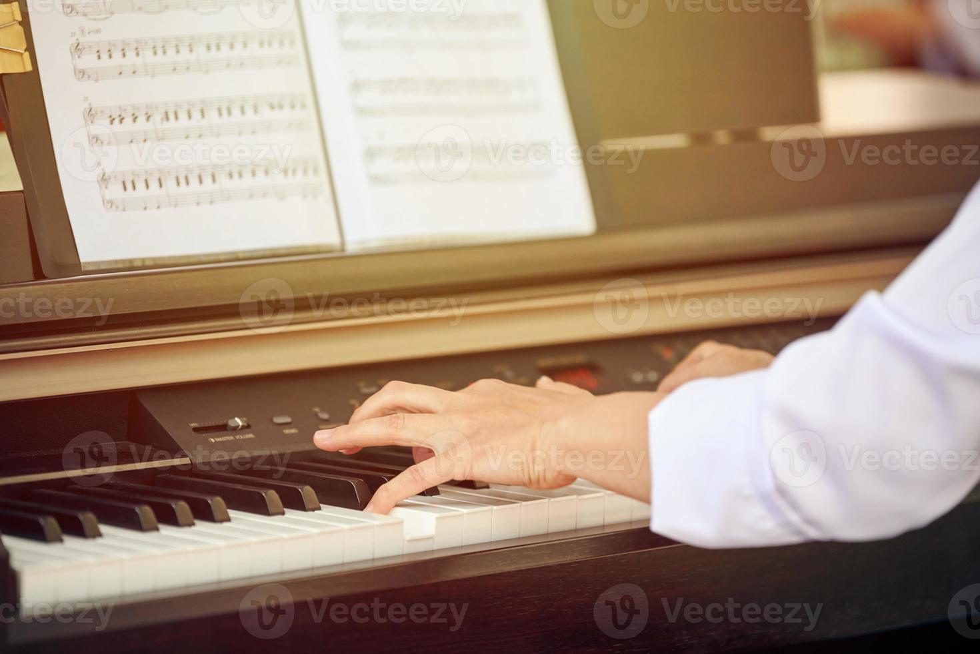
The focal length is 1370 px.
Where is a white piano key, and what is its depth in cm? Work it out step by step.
Pixel: (527, 509)
Edges: (460, 488), (547, 522)
Apparent span = √((547 − 460)² + (522 − 488)²) = 93 px
Actual span ≈ 6.1 cm
Distance from the camera = focal length × actual span / apparent span = 1370 × 6.1 / 93 = 89.9 cm
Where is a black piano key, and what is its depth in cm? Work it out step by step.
Pixel: (325, 486)
Edges: (252, 472), (369, 498)
Apparent span = √((369 − 252)² + (498 − 472)²) = 120 px
Actual span ≈ 7.9 cm
Distance from the camera = focal length × actual span / apparent span = 1370 × 7.9 / 120 = 90.2 cm
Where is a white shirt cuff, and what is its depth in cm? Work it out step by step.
Pixel: (713, 467)
Edges: (698, 380), (729, 545)
Apparent span = √((729 − 698)² + (545 − 380)²) = 168 px
Actual span ≈ 10.3 cm
Distance from the camera = focal length × actual span / apparent span = 1370 × 10.3 / 168 = 84.0 cm
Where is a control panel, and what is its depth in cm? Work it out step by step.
Pixel: (346, 390)
Edges: (131, 428), (831, 321)
Apparent span = √((831 − 131)² + (428 − 321)²) = 708 px
Actual span ≈ 52.7 cm
Distance from the camera = focal length × actual span / apparent span = 1370 × 52.7 / 708 = 102.0 cm
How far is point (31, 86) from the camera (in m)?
0.97
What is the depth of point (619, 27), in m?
1.25
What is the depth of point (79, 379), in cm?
95.1
